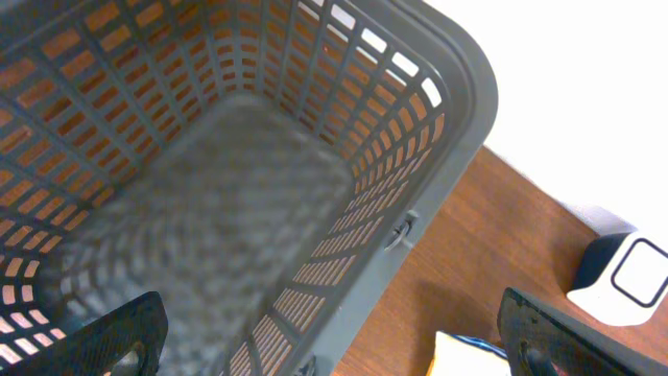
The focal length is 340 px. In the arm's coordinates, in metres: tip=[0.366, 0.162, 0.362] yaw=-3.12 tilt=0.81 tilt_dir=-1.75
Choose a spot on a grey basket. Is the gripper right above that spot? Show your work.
Grey basket: at (261, 130)
Going straight down, the gripper lands at: (278, 305)
Error right in the image ≈ -0.037 m
Error up in the image ≈ 0.237 m
Image right, in the arm's axes = (cos(yaw), sin(yaw)) = (cos(-3.12), sin(-3.12)) = (-1.000, -0.022)
Image up, in the arm's axes = (-sin(yaw), cos(yaw)) = (0.022, -1.000)
Move = error right × image right + error up × image up = -0.037 × (-1.000, -0.022) + 0.237 × (0.022, -1.000) = (0.042, -0.236) m
Target = tip + move = (0.366, 0.162) + (0.042, -0.236) = (0.408, -0.074) m
Length of the move = √(0.042² + (-0.236)²) = 0.240 m
Lined up (within 0.02 m)? 0.240 ≥ 0.02, so no
